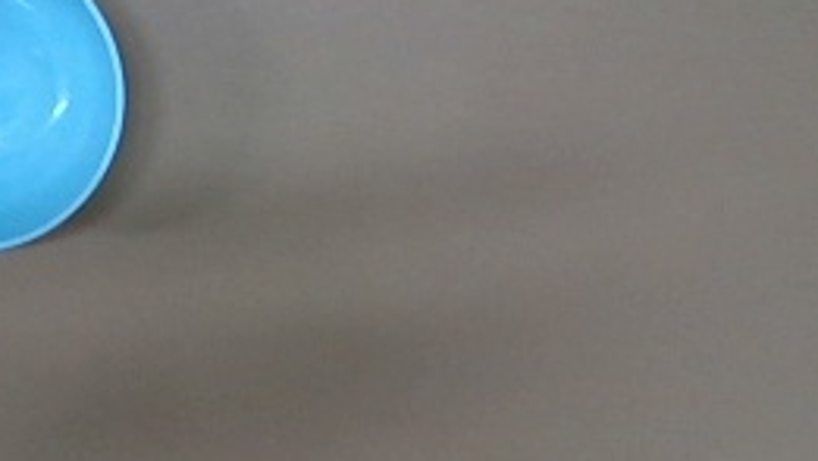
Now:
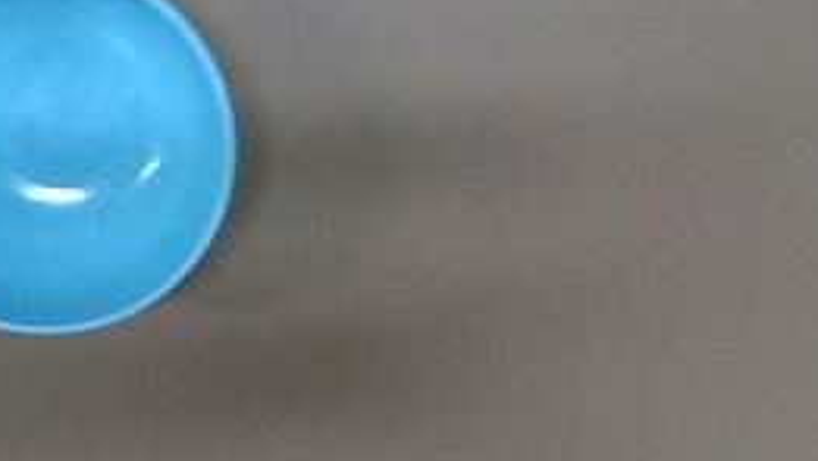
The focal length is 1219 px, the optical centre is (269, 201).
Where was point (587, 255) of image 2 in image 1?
[442, 167]
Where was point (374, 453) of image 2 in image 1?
[273, 351]
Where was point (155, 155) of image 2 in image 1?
[62, 98]
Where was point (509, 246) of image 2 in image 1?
[374, 162]
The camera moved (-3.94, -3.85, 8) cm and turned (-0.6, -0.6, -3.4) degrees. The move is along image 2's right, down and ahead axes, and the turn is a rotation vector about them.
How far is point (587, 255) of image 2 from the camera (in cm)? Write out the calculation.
Match in image 1: (442, 167)
Lens distortion: small
With the camera's turn undone = (442, 167) rotated by (0.6, 0.6, 3.4) degrees = (457, 165)
Shift in x = 457 - 587 = -130 px
Pixels from centre = 457 - 269 = 188 px
Depth = (focal length * move right - pixels from centre * move ahead) / shift = (1219 * (-3.94) - 188 * 8) / (-130) = (-4802.86 - 1504) / (-130) = -6306.86 / (-130) = 48.5 cm
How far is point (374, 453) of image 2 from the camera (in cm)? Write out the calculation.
Match in image 1: (273, 351)
Lens distortion: small
With the camera's turn undone = (273, 351) rotated by (0.6, 0.6, 3.4) degrees = (277, 338)
Shift in y = 338 - 453 = -115 px
Pixels from centre = 338 - 201 = 137 px
Depth = (focal length * move down - pixels from centre * move ahead) / shift = (1219 * (-3.85) - 137 * 8) / (-115) = (-4693.15 - 1096) / (-115) = -5789.15 / (-115) = 50.3 cm
